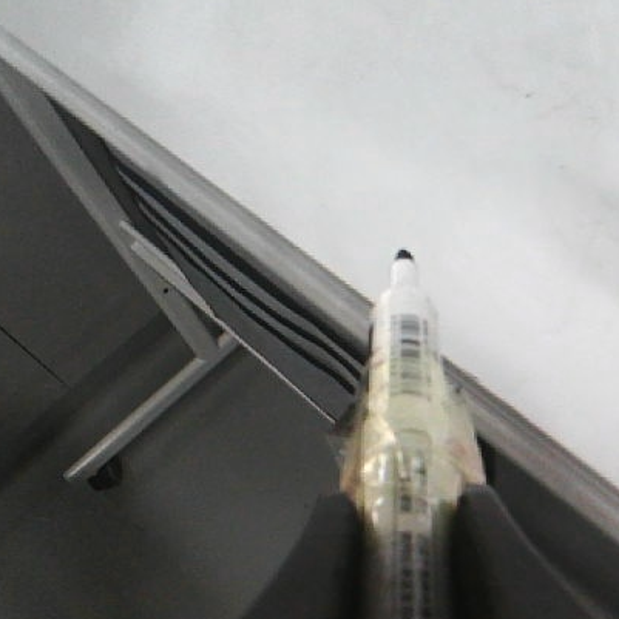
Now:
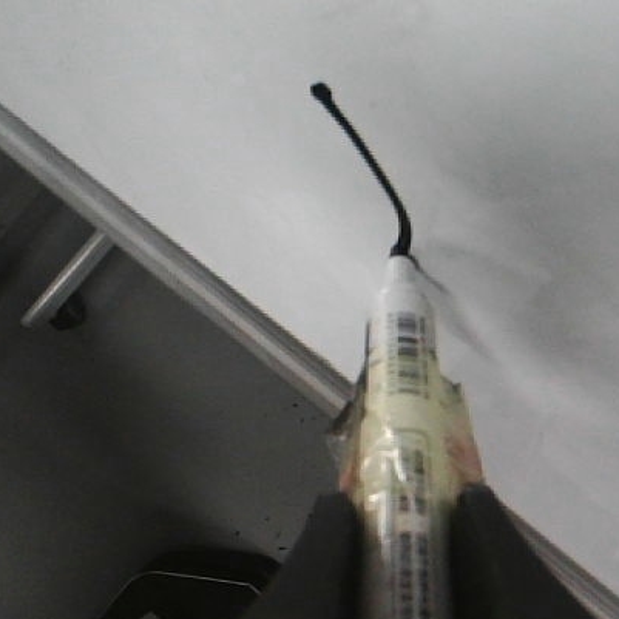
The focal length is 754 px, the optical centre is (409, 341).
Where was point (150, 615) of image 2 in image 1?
out of view
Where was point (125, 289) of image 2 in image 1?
[165, 454]
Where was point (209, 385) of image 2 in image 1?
[231, 552]
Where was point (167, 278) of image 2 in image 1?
[347, 321]
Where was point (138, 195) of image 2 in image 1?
[343, 256]
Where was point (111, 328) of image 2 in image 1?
[145, 490]
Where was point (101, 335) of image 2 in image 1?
[134, 496]
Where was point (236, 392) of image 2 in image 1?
[258, 561]
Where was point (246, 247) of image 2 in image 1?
[426, 284]
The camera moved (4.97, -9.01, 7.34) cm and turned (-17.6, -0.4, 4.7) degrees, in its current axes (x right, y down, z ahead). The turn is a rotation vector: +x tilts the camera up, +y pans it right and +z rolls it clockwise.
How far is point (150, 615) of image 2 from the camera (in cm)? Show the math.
Same point in image 1: out of view, so can't triangulate
Depth: about 93.0 cm
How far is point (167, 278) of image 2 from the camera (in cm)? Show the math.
Same point in image 1: (347, 321)
Lens distortion: small
Corrected for the turn = (347, 321) rotated by (17.6, 0.4, -4.7) degrees = (338, 85)
Disparity in y = 85 - 278 = -193 px
Pixels from centre = 85 - 341 = -256 px
Depth = (focal length * move down - pixels from centre * move ahead) / disparity = (754 * (-9.01) - (-256) * 7.34) / (-193) = (-6793.54 - (-1879.04)) / (-193) = -4914.5 / (-193) = 25.5 cm
